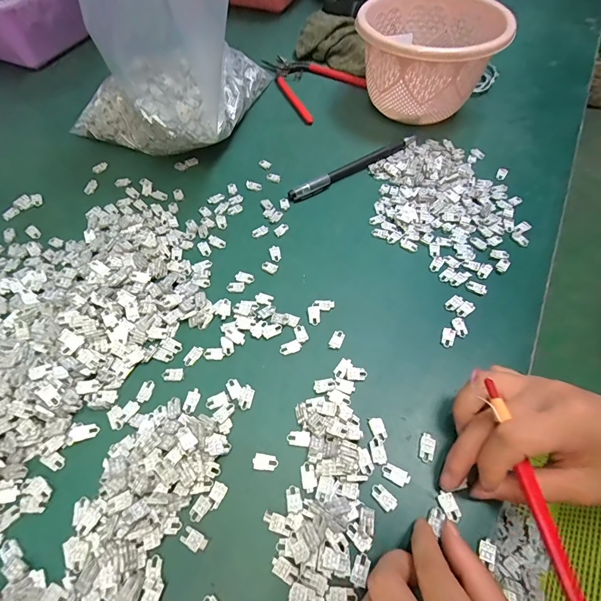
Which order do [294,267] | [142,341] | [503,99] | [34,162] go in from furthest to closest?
[503,99] → [34,162] → [294,267] → [142,341]

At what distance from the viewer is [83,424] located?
228mm

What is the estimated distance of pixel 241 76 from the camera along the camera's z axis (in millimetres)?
394

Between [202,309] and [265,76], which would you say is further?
[265,76]

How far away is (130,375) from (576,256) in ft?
4.89

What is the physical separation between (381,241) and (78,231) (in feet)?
0.89

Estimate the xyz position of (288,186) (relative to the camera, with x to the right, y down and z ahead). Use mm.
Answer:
(-12, -112, 349)

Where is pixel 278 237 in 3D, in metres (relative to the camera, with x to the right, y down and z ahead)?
(-0.019, -0.056, 0.314)

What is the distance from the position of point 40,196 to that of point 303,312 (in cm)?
28.8

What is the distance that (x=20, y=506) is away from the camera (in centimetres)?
20.5

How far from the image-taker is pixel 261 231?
1.039 feet

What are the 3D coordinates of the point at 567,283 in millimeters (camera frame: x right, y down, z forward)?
(897, -59, 1192)

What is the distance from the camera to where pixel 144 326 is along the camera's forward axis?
262 millimetres

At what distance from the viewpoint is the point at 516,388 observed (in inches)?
8.02

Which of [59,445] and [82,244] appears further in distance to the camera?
[82,244]

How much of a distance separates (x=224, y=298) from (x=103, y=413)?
0.11 metres

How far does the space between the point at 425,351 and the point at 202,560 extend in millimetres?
187

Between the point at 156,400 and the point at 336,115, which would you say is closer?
the point at 156,400

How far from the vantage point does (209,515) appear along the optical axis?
0.20 m

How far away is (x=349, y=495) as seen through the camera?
204 millimetres

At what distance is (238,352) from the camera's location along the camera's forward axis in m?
0.26

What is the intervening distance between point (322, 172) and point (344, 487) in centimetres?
28.5

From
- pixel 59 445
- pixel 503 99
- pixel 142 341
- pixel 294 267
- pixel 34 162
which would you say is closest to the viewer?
pixel 59 445
